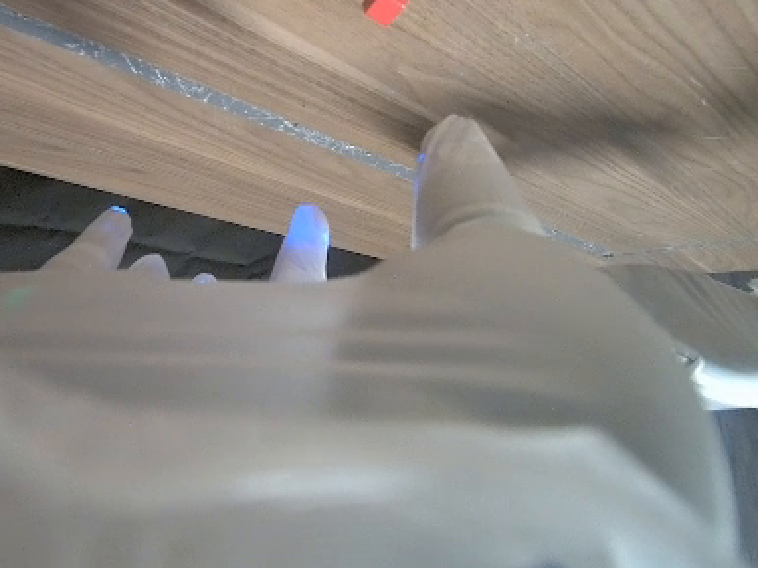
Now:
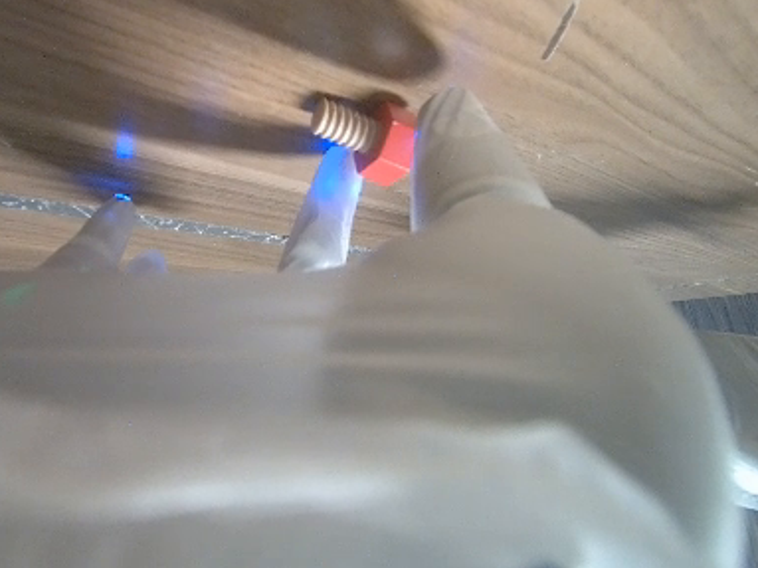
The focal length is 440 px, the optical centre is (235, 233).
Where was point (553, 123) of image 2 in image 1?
out of view
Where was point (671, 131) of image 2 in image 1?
[623, 21]
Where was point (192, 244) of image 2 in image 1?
[215, 125]
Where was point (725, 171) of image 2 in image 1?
[673, 80]
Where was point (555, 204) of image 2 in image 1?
[531, 108]
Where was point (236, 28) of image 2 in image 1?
out of view
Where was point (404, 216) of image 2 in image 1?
[401, 108]
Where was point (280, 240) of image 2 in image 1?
[291, 129]
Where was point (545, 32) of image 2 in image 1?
out of view
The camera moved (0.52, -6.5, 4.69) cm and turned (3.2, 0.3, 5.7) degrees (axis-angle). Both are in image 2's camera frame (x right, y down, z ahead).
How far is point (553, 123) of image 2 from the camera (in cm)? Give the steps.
In image 1: out of view, so can't triangulate
Depth ≈ 16.7 cm
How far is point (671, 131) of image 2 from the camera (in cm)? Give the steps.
In image 1: (623, 21)
Lens distortion: small, but non-square pixels can throw off triangulation
Depth ≈ 17.7 cm
